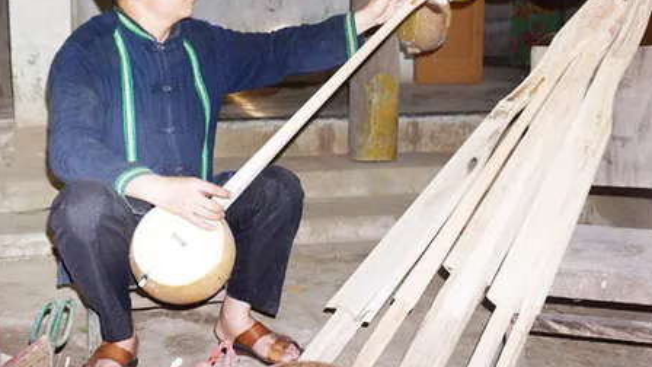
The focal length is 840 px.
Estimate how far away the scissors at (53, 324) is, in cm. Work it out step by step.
Edges: (73, 298), (53, 350)
Real size across the line of sight ≈ 15.0 cm
Size in the image = √((73 - 53)² + (350 - 298)²) = 56 px
Distance from the camera = focal length × real size / size in the image = 840 × 15.0 / 56 = 225.0 cm
